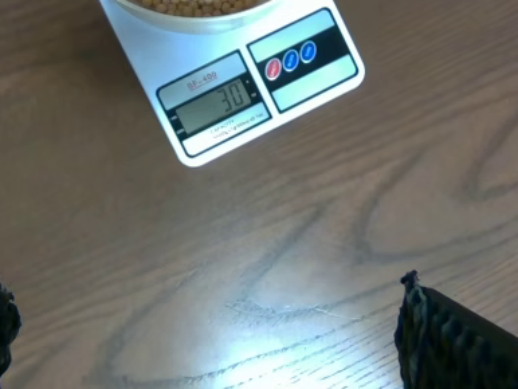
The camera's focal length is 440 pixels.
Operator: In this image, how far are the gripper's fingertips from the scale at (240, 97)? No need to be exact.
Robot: 23 centimetres, roughly.
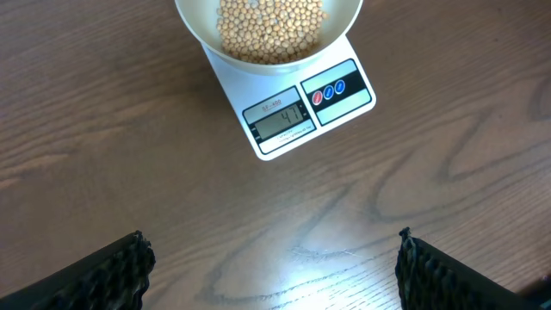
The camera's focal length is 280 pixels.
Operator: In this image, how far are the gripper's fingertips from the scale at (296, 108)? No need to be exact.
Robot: 24 centimetres, roughly.
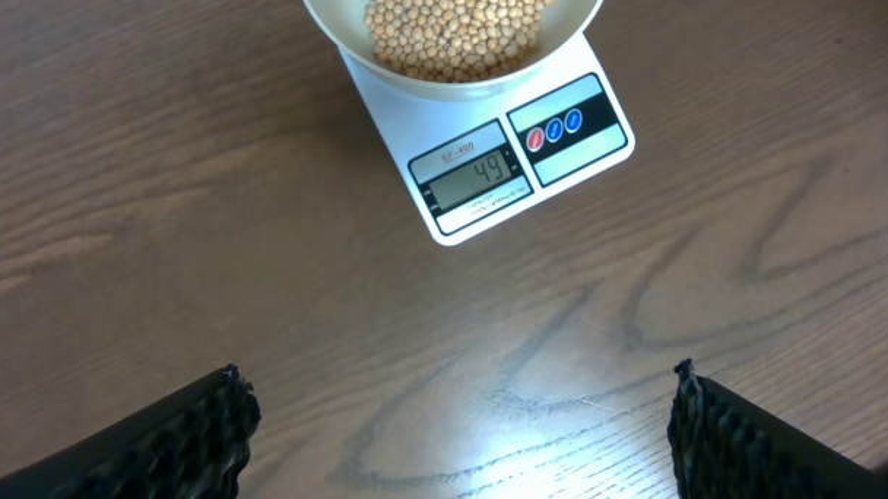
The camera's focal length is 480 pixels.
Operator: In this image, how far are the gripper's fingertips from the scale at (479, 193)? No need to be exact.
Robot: 23 centimetres, roughly.
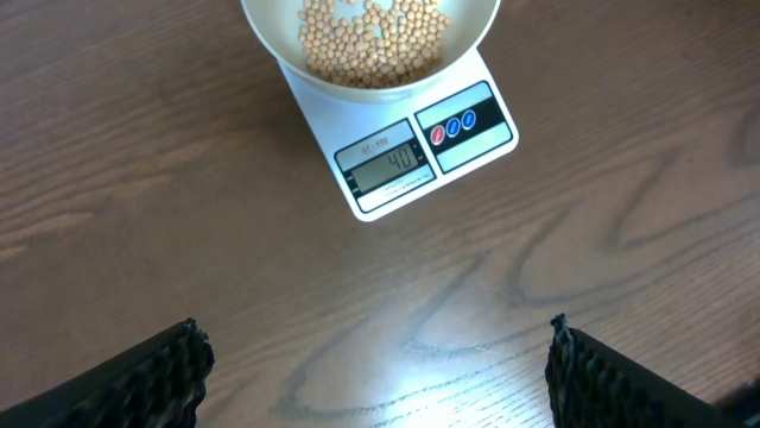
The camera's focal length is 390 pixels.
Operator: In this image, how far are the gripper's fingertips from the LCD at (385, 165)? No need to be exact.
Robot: 23 centimetres, roughly.
